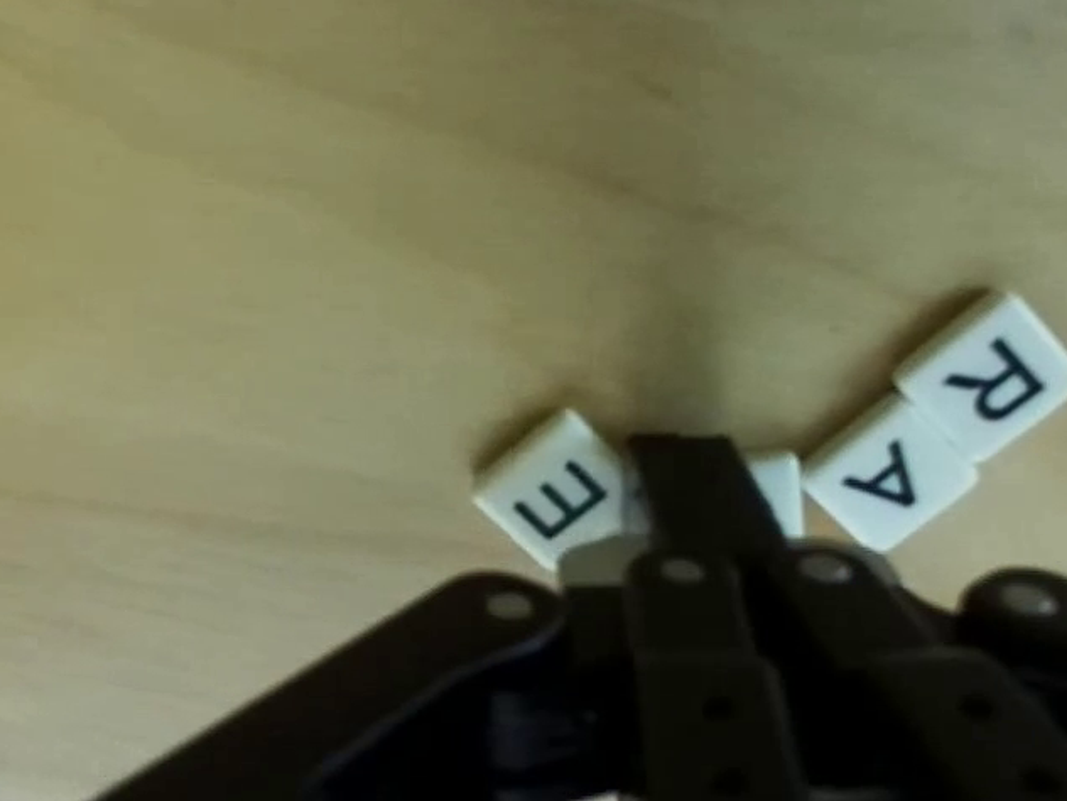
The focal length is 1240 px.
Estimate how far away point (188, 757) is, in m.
0.10
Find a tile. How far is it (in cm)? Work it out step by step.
Location: (993, 377)
Edges: (937, 421), (1049, 331)
Apparent size = sqrt((1049 - 937)**2 + (421 - 331)**2) = 144 px
Real size ~ 1.8 cm
Distance = focal length * real size / apparent size = 1240 * 1.8 / 144 = 15.5 cm
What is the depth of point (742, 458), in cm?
16.0
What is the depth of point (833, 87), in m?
0.15
